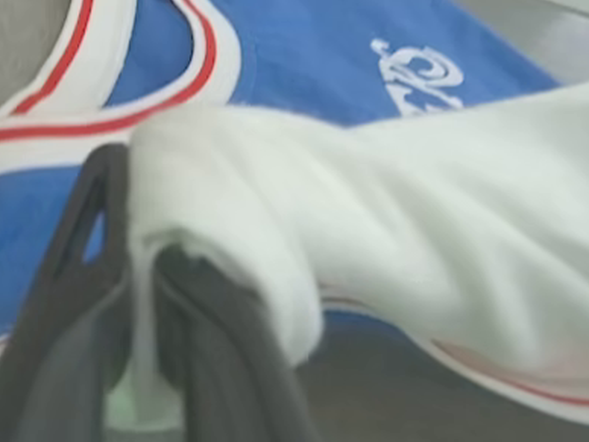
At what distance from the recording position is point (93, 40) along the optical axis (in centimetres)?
25.6

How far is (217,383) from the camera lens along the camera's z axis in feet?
0.235

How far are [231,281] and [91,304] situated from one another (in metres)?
0.015

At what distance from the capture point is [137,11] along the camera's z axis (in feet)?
0.893

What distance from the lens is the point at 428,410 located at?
231mm

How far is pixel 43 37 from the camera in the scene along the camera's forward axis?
259 millimetres

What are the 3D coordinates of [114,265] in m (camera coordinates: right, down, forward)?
(-0.020, 0.005, 0.082)

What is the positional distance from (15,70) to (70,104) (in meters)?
0.027

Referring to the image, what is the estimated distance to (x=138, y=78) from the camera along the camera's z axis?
9.91 inches

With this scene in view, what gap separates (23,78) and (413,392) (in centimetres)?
15.7

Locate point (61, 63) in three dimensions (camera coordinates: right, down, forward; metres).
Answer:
(-0.080, -0.055, 0.244)

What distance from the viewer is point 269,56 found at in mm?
284

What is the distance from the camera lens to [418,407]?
0.755 feet

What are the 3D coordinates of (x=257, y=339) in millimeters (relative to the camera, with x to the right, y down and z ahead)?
(-4, 11, 75)

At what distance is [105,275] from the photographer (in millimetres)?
80
